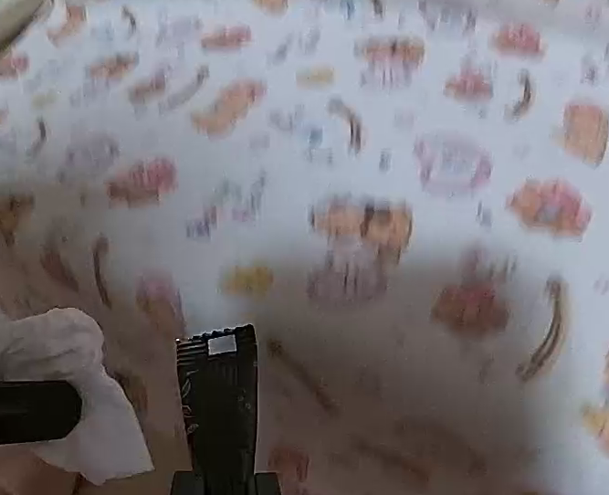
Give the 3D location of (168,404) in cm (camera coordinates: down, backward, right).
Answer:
(8.5, -29.1, -7.4)

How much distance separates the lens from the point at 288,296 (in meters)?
0.184

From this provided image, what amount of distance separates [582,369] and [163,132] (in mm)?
206

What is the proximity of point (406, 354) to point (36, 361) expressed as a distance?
0.116 m

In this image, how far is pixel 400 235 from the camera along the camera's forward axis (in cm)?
19.7

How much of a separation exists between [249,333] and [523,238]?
0.106 metres

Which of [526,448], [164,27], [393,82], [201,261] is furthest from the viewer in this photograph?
[164,27]

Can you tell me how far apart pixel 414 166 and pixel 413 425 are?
104 millimetres

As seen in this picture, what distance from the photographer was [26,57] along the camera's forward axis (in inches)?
14.22

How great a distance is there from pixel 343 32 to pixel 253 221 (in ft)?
0.509

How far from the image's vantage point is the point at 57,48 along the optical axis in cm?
36.5

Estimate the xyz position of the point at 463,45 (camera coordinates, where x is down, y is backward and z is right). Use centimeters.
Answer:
(-11.1, -28.4, 8.8)

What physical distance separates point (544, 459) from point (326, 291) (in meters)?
0.087

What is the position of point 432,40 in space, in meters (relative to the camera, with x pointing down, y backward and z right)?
(-0.115, -0.290, 0.072)

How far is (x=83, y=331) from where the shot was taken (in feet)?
0.539

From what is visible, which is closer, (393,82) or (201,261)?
(201,261)

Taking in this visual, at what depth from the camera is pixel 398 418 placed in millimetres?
164

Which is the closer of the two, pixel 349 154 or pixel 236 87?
pixel 349 154

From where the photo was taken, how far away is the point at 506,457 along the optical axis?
149 millimetres

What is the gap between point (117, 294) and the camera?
0.682ft

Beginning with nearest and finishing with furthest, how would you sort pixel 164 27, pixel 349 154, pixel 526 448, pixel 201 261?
pixel 526 448 → pixel 201 261 → pixel 349 154 → pixel 164 27

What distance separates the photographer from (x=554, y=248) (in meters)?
0.185

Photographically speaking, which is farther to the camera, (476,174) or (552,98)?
(552,98)
